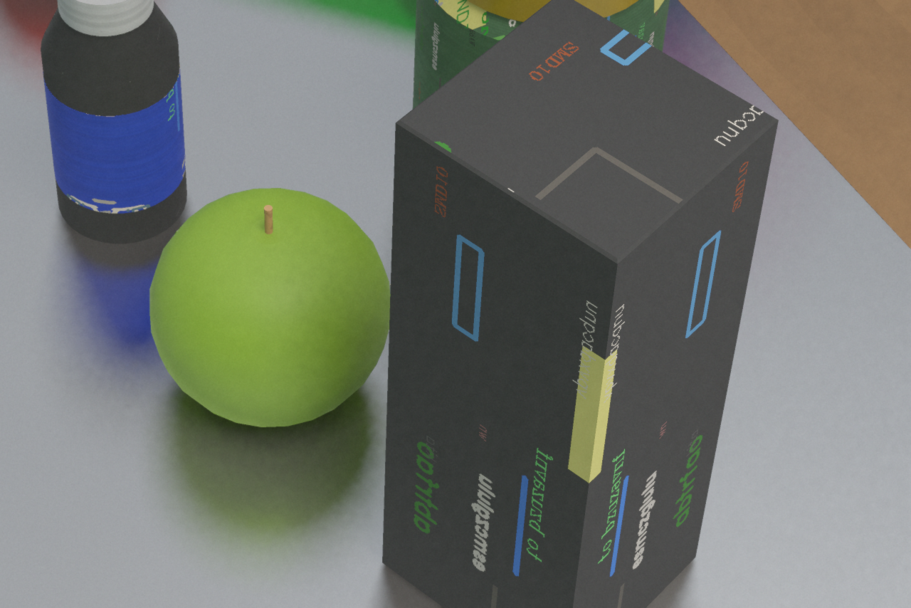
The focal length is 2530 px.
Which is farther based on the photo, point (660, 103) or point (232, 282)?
point (232, 282)

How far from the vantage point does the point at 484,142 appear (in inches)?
24.44

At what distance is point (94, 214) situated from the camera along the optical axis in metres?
0.84

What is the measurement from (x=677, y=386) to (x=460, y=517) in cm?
8.1

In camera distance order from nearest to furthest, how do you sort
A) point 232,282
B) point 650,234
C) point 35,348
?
point 650,234, point 232,282, point 35,348

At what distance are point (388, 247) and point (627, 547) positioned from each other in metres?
0.18

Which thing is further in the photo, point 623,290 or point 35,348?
point 35,348

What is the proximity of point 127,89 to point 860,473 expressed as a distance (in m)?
0.26

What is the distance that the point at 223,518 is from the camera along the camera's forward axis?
2.543 feet

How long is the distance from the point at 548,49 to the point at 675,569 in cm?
19.2

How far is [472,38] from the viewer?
793mm

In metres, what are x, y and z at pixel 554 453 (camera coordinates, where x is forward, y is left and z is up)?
(0.664, -0.026, -0.039)

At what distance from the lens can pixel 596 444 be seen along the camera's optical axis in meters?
0.65

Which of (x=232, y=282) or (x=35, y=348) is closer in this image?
(x=232, y=282)

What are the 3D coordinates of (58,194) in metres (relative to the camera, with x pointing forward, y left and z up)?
(0.849, 0.133, 0.037)

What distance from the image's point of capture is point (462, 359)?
668 mm

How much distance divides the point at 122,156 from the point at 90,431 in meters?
0.09

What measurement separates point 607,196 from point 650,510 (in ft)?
0.44

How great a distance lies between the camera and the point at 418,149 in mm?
625

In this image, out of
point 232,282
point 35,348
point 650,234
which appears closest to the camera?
point 650,234

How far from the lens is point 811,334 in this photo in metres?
0.83

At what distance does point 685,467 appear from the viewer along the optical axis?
718mm

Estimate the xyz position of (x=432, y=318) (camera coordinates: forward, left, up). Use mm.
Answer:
(666, 6, -4)
